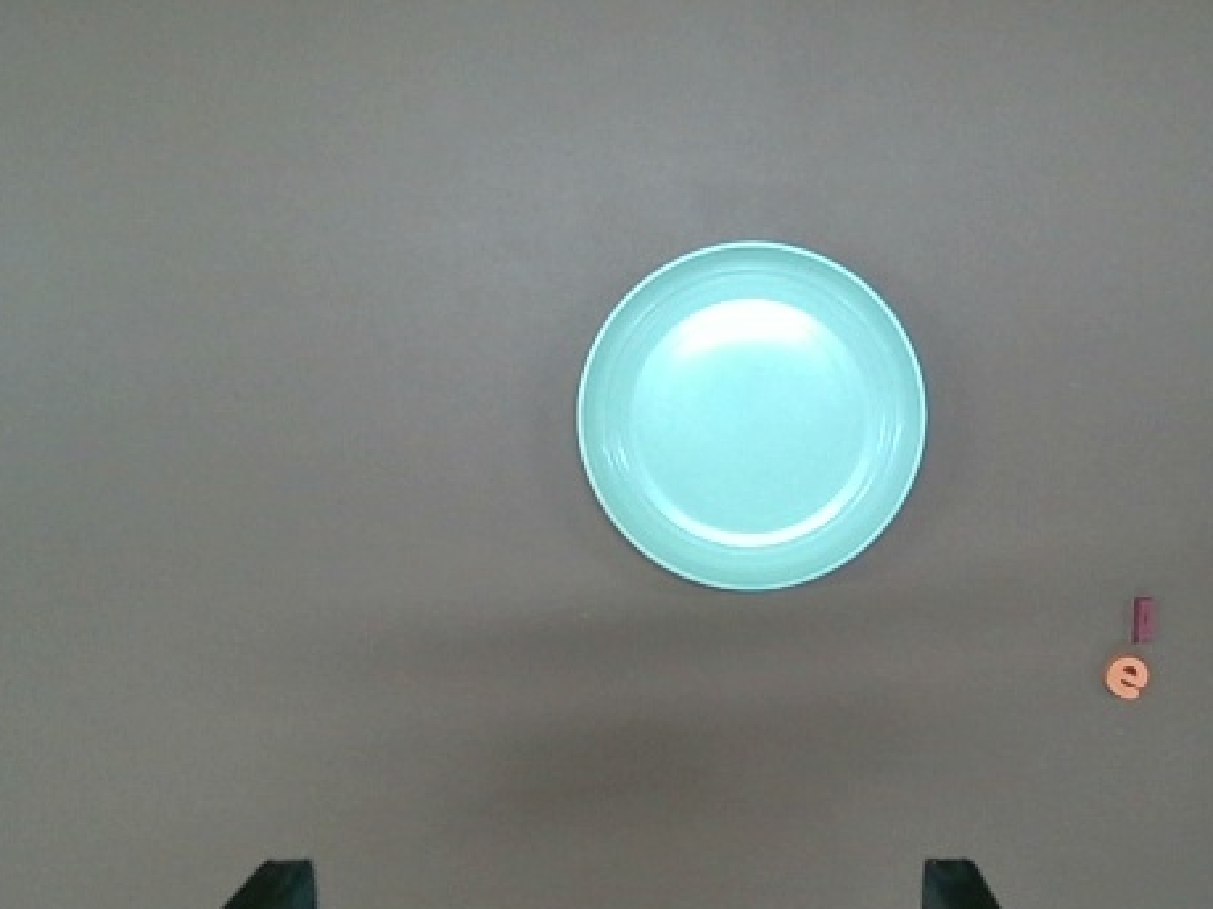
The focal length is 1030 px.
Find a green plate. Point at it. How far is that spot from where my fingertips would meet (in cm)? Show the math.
Where the fingertips would meet: at (623, 882), depth ~ 16.4 cm
Green plate: at (751, 392), depth ~ 59.9 cm
Forward = object depth - fingertip depth = 59.9 - 16.4 = 43.5 cm
Right of the fingertips ~ 4.8 cm
Down from the fingertips ~ -12.2 cm
Straight-line distance = sqrt(forward**2 + right**2 + down**2) = sqrt(43.5**2 + 4.8**2 + (-12.2)**2) = 45.4 cm
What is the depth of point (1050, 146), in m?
0.590
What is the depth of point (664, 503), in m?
0.601
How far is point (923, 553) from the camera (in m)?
0.616
